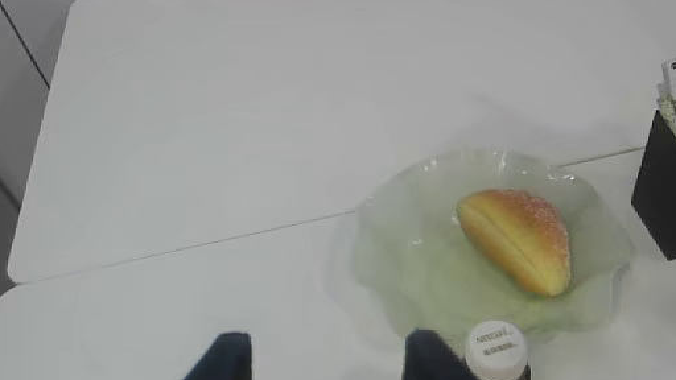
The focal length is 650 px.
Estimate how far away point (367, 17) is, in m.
0.883
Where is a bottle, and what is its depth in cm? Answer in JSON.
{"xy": [495, 346], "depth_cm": 34.1}
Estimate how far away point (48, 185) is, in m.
0.766
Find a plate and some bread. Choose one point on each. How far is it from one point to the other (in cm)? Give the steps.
Plate: pixel (413, 255), depth ~ 58.8 cm
Bread: pixel (519, 231), depth ~ 52.5 cm
Offset across the image ~ 7.9 cm
Depth offset = 58.8 - 52.5 = 6.3 cm
Straight-line distance = sqrt(offset across the image**2 + depth offset**2) = sqrt(7.9**2 + 6.3**2) = 10.1 cm
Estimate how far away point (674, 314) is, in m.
0.514
